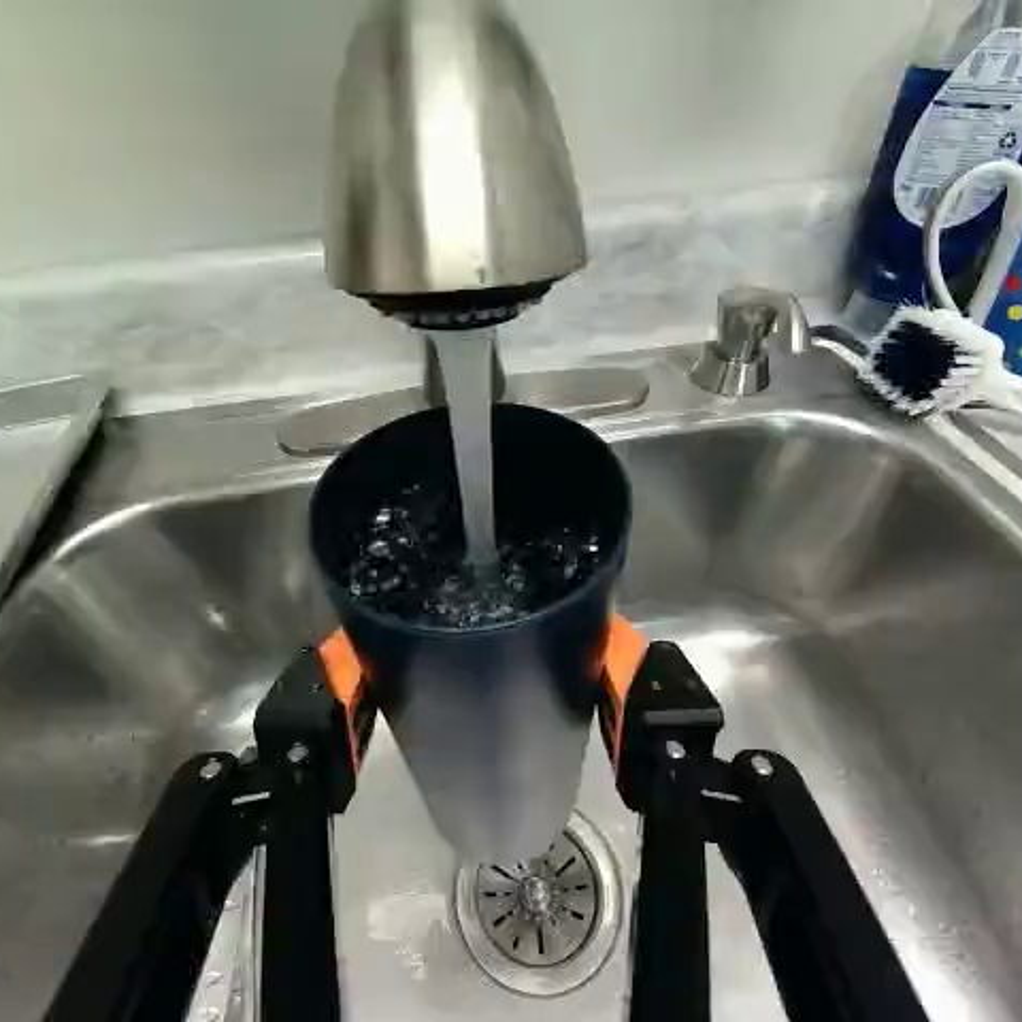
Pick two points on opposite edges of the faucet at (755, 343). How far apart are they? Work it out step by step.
True size ≈ 6.9 cm
Opposite edges: (736, 395), (775, 291)
Size in pixels = √((775 - 736)² + (395 - 291)²) = 111 px
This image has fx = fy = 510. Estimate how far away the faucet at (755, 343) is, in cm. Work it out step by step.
Depth = focal length · true size / size in pixels = 510 · 6.9 / 111 = 31.7 cm
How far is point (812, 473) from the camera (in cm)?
34.3
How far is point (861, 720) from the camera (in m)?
0.357
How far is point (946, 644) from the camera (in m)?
0.302
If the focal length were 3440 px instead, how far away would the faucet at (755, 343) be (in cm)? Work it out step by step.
Depth = focal length · true size / size in pixels = 3440 · 6.9 / 111 = 213.8 cm
